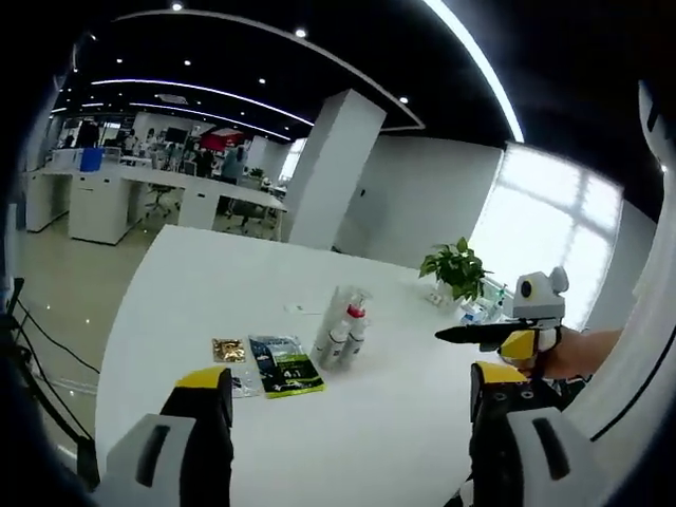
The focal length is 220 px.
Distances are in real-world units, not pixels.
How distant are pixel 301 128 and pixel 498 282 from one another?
533.4cm

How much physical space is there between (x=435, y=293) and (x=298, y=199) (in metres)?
2.173

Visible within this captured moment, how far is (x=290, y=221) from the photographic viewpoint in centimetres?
277.6

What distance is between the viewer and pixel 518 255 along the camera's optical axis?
1898 mm

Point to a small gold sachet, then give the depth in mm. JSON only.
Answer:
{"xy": [228, 349], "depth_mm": 357}

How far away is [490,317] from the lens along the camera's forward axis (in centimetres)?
112.8

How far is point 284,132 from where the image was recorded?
5.003 meters

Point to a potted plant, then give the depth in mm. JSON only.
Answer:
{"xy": [459, 266], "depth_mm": 1010}

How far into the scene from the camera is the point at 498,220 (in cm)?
210.6

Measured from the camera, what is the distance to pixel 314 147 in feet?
8.548

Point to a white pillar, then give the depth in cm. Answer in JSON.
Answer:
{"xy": [333, 169], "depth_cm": 263.0}

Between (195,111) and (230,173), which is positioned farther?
(195,111)

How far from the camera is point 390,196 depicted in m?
3.274

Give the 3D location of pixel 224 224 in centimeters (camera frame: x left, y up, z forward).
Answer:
(182.3, 63.3, 289.3)

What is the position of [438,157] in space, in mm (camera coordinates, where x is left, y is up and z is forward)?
(-1281, 1545, 2697)

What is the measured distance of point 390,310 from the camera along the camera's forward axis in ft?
2.740

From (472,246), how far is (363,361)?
2.381 meters

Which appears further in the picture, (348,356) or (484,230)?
(484,230)

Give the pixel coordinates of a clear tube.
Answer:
(334, 317)

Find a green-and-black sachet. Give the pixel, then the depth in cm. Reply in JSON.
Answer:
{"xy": [282, 365], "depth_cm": 37.7}

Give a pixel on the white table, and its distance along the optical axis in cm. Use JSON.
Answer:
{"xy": [190, 295], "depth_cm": 43.7}

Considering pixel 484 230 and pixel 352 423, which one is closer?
pixel 352 423

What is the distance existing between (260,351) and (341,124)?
2787mm
